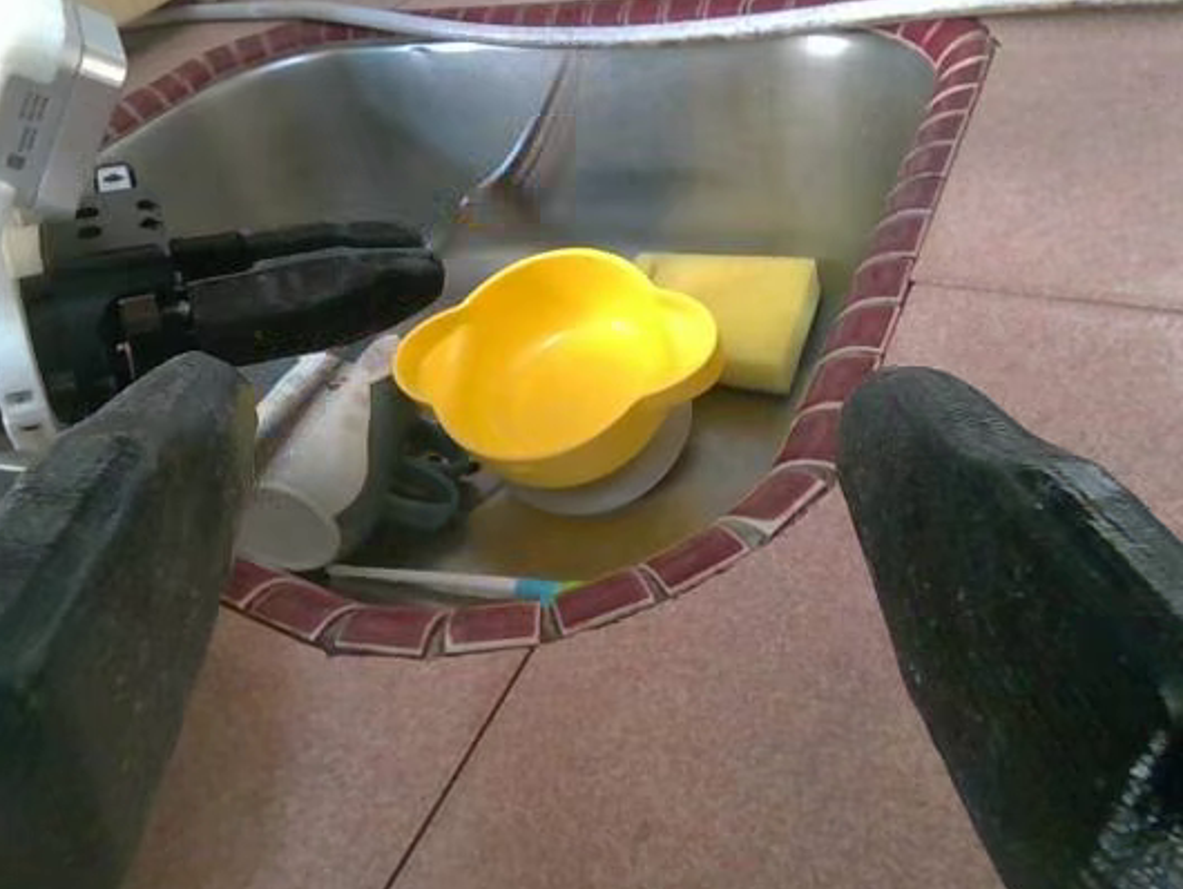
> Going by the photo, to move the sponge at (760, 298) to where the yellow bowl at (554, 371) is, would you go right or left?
Left
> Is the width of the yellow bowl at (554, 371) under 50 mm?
No
